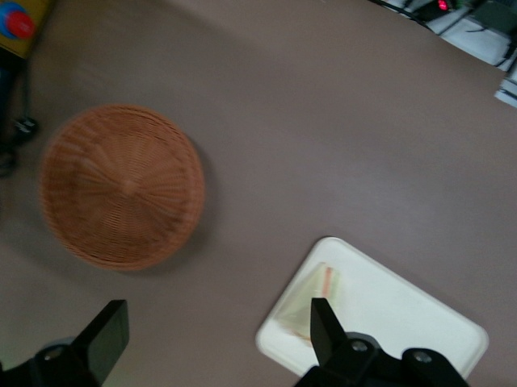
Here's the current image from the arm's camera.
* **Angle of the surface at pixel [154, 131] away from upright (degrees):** 39
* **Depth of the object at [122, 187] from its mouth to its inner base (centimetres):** 4.3
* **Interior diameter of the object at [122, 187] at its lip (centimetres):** 27.4
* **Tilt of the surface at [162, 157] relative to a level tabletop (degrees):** 3
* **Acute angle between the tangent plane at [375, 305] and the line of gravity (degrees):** 89
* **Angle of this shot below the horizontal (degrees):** 88
